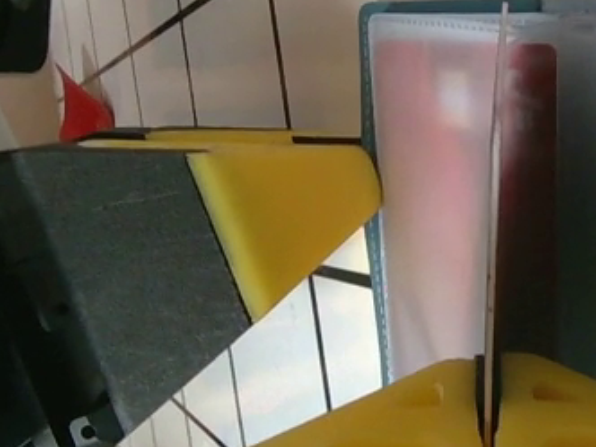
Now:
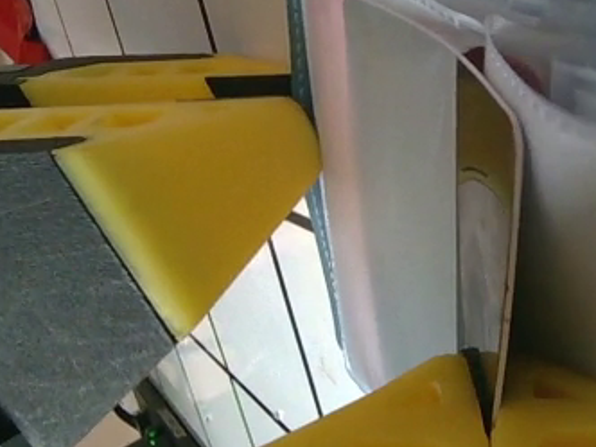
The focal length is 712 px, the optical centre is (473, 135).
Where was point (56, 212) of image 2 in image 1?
[175, 200]
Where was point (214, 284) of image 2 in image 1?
[285, 279]
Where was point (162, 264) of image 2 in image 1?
[248, 252]
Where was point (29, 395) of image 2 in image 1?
[126, 362]
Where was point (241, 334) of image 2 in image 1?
[268, 422]
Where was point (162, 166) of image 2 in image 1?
[259, 174]
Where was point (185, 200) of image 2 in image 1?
[272, 205]
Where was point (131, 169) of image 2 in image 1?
[237, 172]
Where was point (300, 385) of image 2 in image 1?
out of view
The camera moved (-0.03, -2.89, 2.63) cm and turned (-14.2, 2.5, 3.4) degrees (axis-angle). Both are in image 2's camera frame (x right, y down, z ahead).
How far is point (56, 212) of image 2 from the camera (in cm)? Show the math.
In image 1: (175, 200)
Lens distortion: small
With the camera's turn undone = (175, 200) rotated by (14.2, -2.5, -3.4) degrees = (135, 41)
Shift in y = 41 − 212 = -171 px
Pixels from centre = 41 − 135 = -94 px
Depth = (focal length × move down − pixels from centre × move ahead) ÷ shift = (712 × (-2.89) − (-94) × 2.63) ÷ (-171) = (-2057.68 − (-247.22)) ÷ (-171) = -1810.46 ÷ (-171) = 10.6 cm
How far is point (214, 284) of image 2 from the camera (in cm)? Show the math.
In image 1: (285, 279)
Lens distortion: small
With the camera's turn undone = (285, 279) rotated by (14.2, -2.5, -3.4) degrees = (259, 113)
Shift in y = 113 − 284 = -171 px
Pixels from centre = 113 − 135 = -22 px
Depth = (focal length × move down − pixels from centre × move ahead) ÷ shift = (712 × (-2.89) − (-22) × 2.63) ÷ (-171) = (-2057.68 − (-57.86)) ÷ (-171) = -1999.82 ÷ (-171) = 11.7 cm
